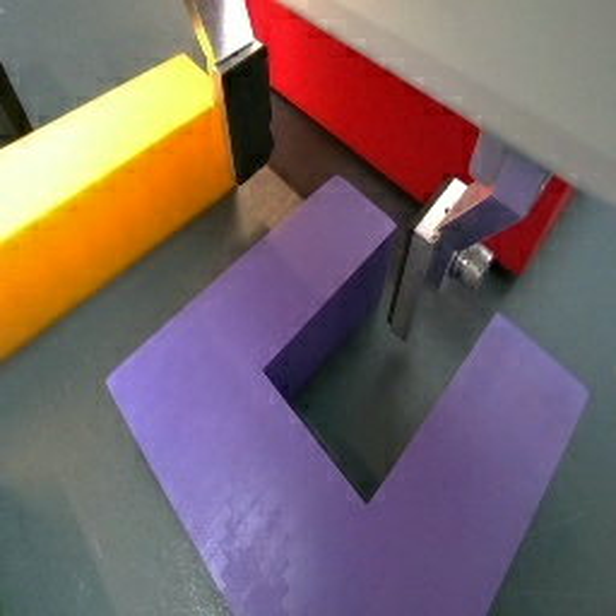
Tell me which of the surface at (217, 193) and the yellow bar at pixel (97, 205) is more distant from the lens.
The surface at (217, 193)
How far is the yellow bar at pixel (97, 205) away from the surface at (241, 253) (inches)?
2.3in
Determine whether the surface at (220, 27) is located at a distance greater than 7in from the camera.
No
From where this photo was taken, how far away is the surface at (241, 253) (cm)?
16.9cm
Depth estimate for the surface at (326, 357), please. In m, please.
0.143m
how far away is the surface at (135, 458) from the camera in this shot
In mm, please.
128mm
